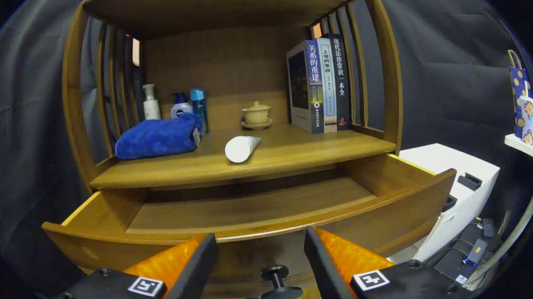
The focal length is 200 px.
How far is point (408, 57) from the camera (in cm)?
102.7
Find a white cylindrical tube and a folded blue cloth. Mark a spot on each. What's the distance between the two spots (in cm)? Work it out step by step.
White cylindrical tube: at (241, 148), depth ≈ 29.5 cm
Folded blue cloth: at (158, 137), depth ≈ 36.2 cm
Gap in the image plane ≈ 17.2 cm
Depth gap = 36.2 - 29.5 = 6.7 cm
Straight-line distance = √(gap in the image plane² + depth gap²) = √(17.2² + 6.7²) = 18.5 cm
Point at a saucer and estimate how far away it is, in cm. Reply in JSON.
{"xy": [258, 126], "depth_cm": 55.0}
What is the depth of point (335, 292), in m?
0.067
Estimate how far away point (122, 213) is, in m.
0.310
